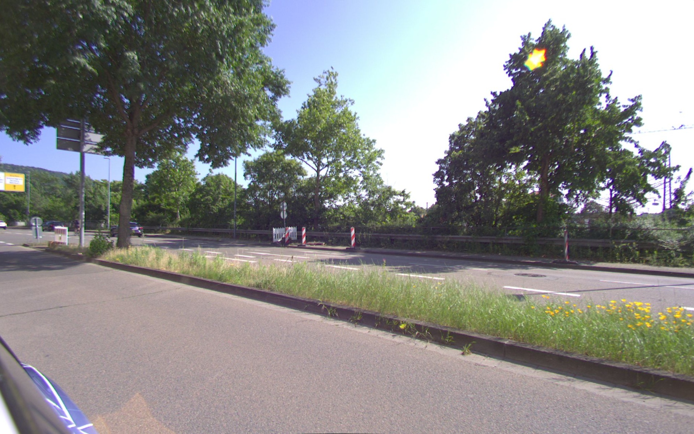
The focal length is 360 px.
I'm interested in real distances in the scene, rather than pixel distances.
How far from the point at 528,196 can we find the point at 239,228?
26.9 metres

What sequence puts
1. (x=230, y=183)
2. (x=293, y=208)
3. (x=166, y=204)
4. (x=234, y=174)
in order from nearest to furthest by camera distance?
(x=293, y=208), (x=234, y=174), (x=230, y=183), (x=166, y=204)

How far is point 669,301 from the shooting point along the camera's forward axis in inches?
272

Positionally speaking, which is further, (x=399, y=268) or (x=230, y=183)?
(x=230, y=183)

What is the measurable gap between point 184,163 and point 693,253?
43.8 metres

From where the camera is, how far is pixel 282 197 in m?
33.0

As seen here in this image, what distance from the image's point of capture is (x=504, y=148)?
16721 mm

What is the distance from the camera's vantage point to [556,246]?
15.5m

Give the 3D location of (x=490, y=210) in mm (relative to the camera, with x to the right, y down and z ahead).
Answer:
(7770, -285, 18827)

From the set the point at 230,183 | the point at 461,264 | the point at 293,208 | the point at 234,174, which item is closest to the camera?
the point at 461,264

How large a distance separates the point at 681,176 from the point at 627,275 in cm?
798

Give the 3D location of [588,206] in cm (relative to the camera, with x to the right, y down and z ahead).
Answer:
(1251, -44, 1828)

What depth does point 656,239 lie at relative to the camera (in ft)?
44.0

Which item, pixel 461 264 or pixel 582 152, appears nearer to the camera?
pixel 461 264

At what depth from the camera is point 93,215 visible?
54.2m

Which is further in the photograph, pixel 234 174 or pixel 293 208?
pixel 234 174

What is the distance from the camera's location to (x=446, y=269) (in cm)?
1239

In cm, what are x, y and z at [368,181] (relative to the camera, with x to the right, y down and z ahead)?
(198, -249, 2673)

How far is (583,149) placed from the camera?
1738cm

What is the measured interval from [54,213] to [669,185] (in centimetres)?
8228

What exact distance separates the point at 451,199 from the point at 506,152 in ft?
14.7

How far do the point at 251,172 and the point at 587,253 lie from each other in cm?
2631

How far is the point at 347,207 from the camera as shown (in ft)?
93.8
